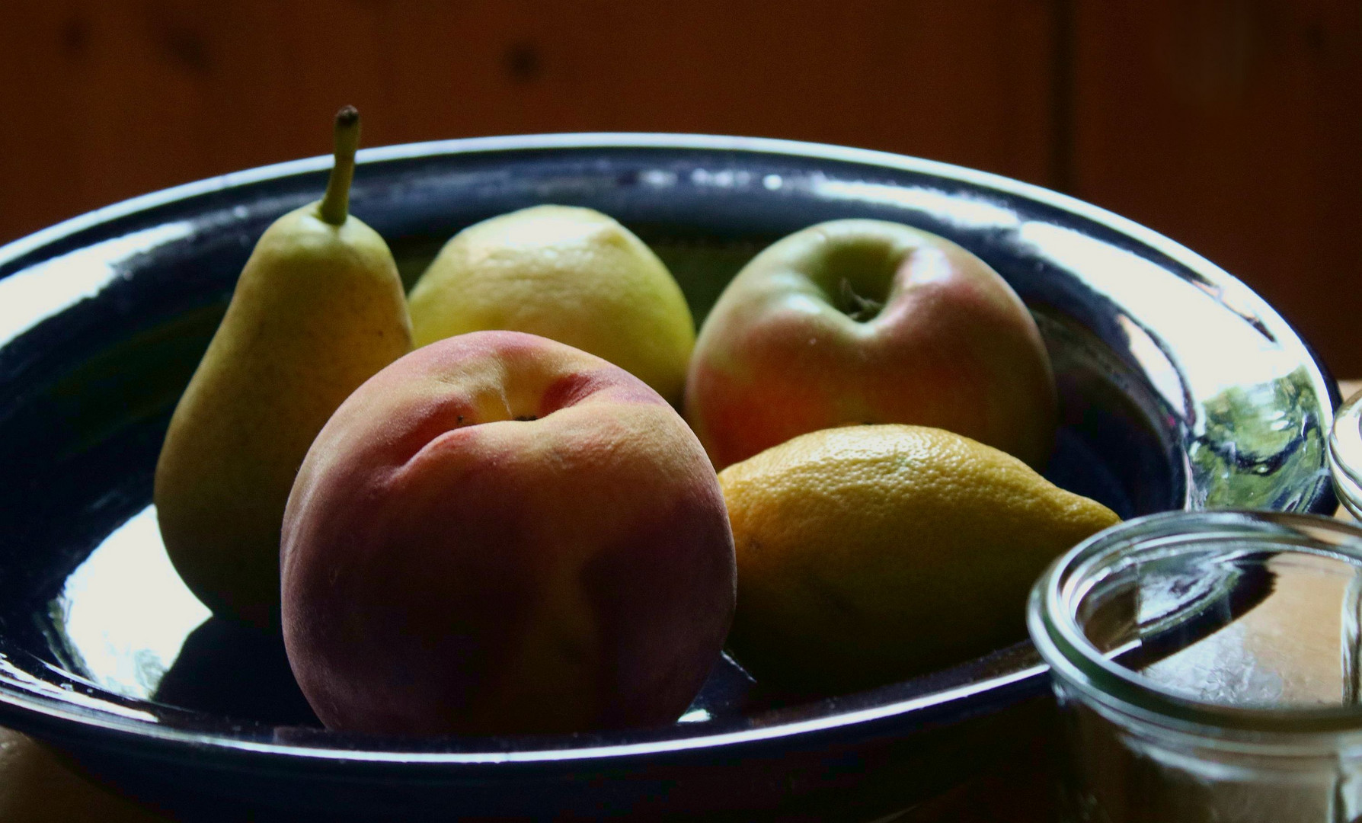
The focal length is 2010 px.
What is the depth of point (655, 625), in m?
0.343
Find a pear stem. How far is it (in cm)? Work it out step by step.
Position in the image: (340, 168)
Edges: (333, 225), (352, 107)
Size in pixels = sqrt((352 - 333)^2 + (225 - 107)^2) = 120 px
Physical size ≈ 2.6 cm
Depth = focal length * physical size / size in pixels = 2010 * 2.6 / 120 = 43.5 cm
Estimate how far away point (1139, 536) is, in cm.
31.3
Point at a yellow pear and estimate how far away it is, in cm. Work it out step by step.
Position in the image: (276, 389)
Edges: (198, 593), (357, 115)
Size in pixels = sqrt((357 - 198)^2 + (593 - 115)^2) = 504 px
Physical size ≈ 10.5 cm
Depth = focal length * physical size / size in pixels = 2010 * 10.5 / 504 = 41.9 cm
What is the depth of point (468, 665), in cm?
33.5
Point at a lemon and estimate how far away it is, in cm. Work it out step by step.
Position in the image: (888, 553)
Edges: (738, 584), (1109, 510)
Size in pixels = sqrt((1109 - 738)^2 + (584 - 510)^2) = 378 px
Physical size ≈ 7.2 cm
Depth = focal length * physical size / size in pixels = 2010 * 7.2 / 378 = 38.3 cm
